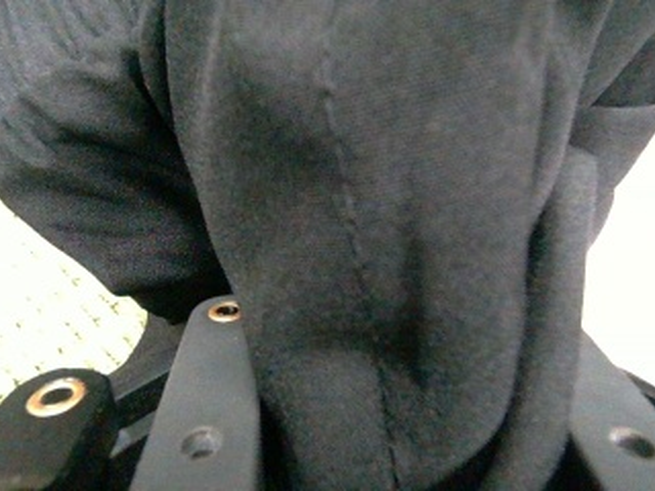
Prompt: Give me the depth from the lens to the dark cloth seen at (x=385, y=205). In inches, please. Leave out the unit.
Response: 2.1

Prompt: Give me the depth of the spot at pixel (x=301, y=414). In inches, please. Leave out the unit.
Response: 2.4

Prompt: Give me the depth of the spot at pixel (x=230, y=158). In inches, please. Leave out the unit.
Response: 2.4

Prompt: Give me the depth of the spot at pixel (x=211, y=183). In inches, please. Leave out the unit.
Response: 2.5

